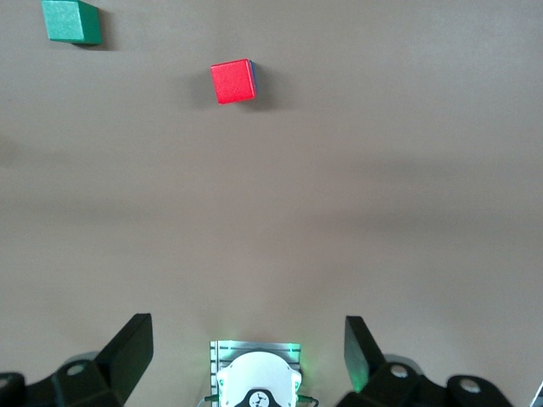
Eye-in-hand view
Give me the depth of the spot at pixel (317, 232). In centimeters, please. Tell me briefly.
The range from the camera to the spot at pixel (317, 232) is 60.7 centimeters.
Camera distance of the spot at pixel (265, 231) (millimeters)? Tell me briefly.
The spot at pixel (265, 231) lies at roughly 605 millimeters from the camera.
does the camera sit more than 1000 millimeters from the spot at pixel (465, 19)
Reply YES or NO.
NO.
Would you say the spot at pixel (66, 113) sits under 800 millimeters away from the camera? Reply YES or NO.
YES.
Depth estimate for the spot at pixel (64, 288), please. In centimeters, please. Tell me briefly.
The z-distance from the camera to the spot at pixel (64, 288) is 64.9 centimeters.
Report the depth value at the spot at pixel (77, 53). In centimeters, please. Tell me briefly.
The spot at pixel (77, 53) sits 49.6 centimeters from the camera.
